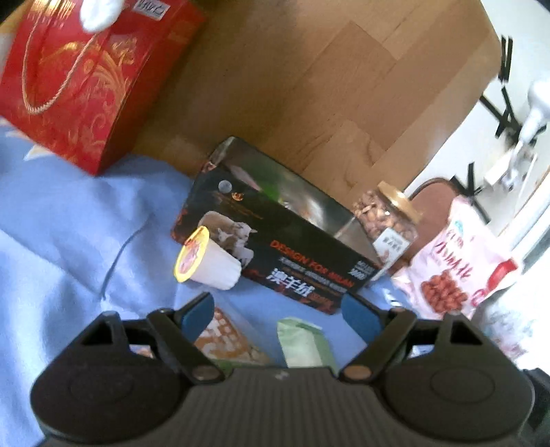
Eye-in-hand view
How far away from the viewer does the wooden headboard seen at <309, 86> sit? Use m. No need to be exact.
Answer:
0.30m
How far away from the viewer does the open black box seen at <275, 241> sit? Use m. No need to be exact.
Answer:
0.23m
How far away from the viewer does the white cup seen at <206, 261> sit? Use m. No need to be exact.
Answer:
0.18m
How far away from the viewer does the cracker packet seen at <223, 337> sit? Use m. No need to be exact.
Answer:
0.17m
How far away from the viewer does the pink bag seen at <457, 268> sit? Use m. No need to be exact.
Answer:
0.41m
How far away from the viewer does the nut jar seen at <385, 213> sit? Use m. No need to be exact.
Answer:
0.35m
